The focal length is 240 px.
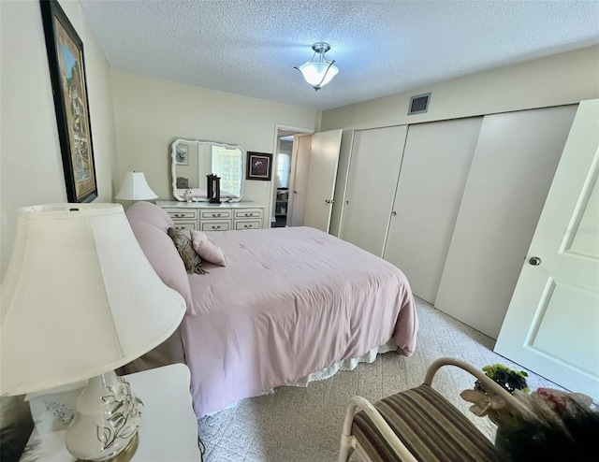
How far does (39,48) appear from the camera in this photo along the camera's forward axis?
0.94m

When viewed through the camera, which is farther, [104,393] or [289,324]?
[289,324]

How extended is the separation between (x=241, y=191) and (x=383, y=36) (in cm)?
281

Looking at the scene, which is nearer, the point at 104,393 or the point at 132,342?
the point at 132,342

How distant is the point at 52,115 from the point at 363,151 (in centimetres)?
337

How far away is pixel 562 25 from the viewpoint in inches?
60.1

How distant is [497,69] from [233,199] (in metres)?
3.50

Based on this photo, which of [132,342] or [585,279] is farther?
[585,279]

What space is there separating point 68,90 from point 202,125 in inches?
96.8

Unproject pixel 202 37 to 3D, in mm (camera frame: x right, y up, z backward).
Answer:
(-818, 1632, -2029)

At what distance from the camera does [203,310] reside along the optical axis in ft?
4.01

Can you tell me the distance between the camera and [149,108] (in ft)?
10.4

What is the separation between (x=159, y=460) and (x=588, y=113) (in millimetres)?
2864

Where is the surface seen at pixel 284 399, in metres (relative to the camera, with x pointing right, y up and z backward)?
(-0.09, -1.09, -1.55)

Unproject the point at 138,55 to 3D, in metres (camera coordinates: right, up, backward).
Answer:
(-1.65, 1.81, -2.47)

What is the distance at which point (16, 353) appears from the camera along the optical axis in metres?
0.40

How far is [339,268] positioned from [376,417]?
107 centimetres

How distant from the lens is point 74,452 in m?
0.54

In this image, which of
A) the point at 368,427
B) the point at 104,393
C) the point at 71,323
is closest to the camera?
the point at 71,323

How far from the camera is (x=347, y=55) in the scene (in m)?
2.12

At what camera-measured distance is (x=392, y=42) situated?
1.86 m

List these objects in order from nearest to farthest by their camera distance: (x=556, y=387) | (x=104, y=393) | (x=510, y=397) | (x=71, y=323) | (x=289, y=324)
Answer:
(x=71, y=323) < (x=104, y=393) < (x=510, y=397) < (x=289, y=324) < (x=556, y=387)

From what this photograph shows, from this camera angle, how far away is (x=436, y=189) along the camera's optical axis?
9.04 ft
